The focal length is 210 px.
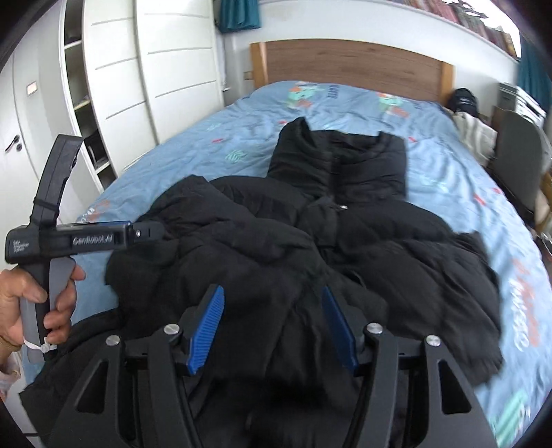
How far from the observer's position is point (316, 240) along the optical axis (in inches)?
10.73

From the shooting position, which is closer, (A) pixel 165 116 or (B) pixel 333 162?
(B) pixel 333 162

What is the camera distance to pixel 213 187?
31.8cm

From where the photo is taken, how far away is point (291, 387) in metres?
0.128

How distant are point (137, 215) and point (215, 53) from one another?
157.0cm

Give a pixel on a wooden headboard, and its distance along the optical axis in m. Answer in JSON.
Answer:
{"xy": [352, 69], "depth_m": 1.093}

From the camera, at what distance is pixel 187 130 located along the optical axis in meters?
0.888

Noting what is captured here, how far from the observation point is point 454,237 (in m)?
0.217

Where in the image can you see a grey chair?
[517,155]

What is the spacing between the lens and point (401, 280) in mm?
149

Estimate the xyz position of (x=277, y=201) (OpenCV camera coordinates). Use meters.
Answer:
(0.007, -0.045, 0.316)

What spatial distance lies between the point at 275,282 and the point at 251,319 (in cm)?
3.9

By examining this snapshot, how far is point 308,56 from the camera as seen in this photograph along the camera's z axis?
3.754 ft

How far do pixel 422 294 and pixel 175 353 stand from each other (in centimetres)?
17.6

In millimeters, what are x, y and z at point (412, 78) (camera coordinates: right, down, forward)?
(962, -1062, 932)

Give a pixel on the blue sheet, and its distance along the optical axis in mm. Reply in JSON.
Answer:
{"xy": [448, 165], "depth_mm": 489}

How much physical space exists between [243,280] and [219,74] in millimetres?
1786

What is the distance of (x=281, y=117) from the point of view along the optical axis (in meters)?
0.868

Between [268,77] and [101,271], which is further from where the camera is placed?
[268,77]

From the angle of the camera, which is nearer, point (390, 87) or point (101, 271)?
point (101, 271)
